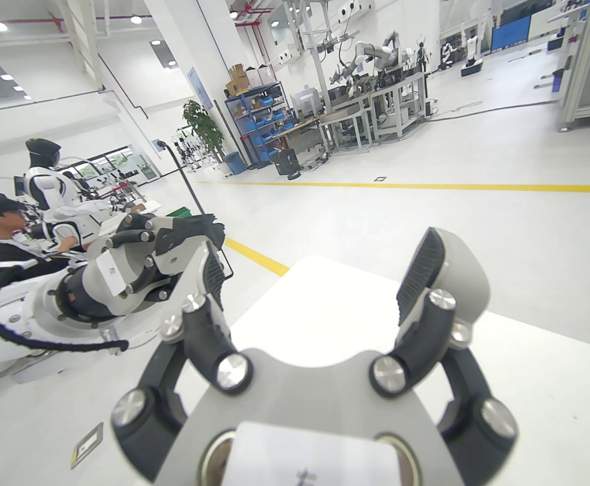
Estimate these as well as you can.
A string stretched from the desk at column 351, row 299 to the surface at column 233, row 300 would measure 135.4cm.
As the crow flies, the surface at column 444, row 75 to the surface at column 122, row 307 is 722.1cm.
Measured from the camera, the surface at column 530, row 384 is 25.8cm away.
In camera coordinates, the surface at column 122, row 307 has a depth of 18.3cm.
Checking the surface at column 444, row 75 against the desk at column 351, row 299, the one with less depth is the desk at column 351, row 299.
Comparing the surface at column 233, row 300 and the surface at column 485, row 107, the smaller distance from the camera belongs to the surface at column 233, row 300.
